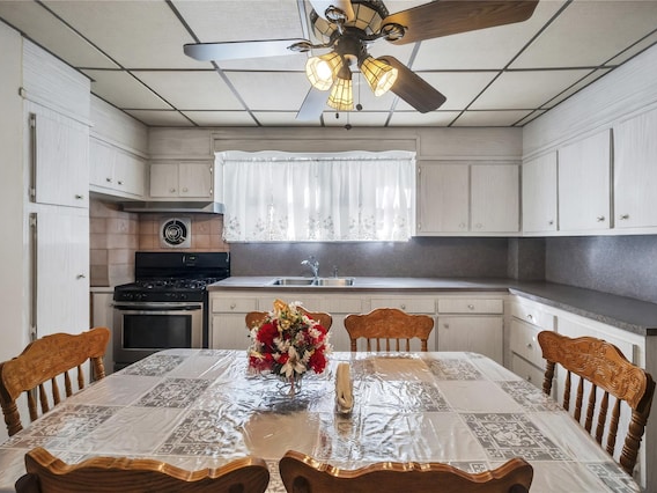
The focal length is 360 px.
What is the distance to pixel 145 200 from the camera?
11.5 ft

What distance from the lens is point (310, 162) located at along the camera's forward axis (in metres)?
3.67

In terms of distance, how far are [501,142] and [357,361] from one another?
2.77 meters

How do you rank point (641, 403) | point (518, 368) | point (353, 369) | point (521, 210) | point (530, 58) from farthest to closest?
point (521, 210) > point (518, 368) > point (530, 58) > point (353, 369) > point (641, 403)

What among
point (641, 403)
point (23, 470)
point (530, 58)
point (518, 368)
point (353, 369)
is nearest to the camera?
point (23, 470)

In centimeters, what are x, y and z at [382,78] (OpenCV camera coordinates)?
(19, -60, 129)

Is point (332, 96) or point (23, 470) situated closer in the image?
point (23, 470)

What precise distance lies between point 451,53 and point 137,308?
306 cm

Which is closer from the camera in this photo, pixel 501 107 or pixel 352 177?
pixel 501 107

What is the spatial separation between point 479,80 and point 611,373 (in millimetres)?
1986

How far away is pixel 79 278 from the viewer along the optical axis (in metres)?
2.43

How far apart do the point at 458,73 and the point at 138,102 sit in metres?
2.41

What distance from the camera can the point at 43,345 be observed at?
133 cm

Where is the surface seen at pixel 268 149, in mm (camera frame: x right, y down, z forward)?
(-569, -930, 3487)

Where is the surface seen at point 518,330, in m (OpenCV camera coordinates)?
(1.54, 0.68, 2.86)

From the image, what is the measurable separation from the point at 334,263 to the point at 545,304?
1942mm

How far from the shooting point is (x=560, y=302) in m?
2.31

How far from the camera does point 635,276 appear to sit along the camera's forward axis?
7.95ft

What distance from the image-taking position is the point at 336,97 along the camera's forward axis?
150 centimetres

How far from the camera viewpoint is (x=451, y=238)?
3.71 metres

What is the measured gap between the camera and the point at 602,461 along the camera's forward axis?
0.86 metres

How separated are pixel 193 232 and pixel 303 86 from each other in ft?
6.62

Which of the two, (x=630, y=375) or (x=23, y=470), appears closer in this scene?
(x=23, y=470)
